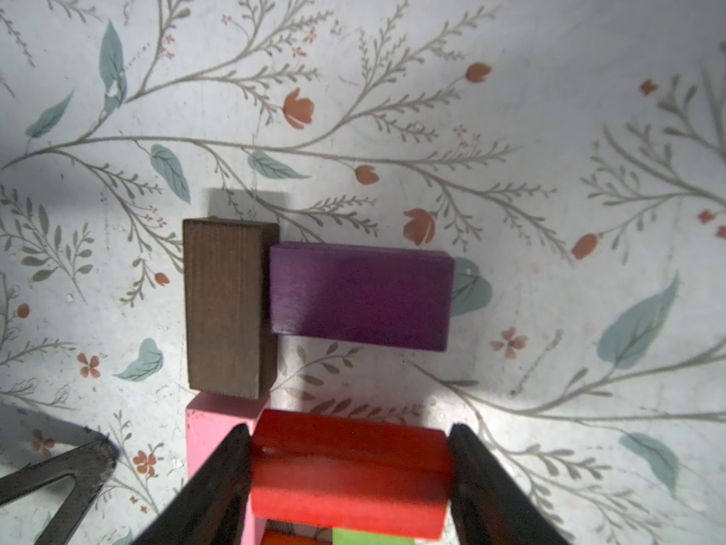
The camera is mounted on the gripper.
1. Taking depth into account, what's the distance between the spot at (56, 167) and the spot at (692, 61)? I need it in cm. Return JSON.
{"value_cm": 22}
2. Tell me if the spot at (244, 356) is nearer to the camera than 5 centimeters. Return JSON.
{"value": false}
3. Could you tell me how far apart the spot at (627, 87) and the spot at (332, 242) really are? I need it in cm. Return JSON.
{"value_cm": 10}
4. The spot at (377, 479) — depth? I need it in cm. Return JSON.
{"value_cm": 9}
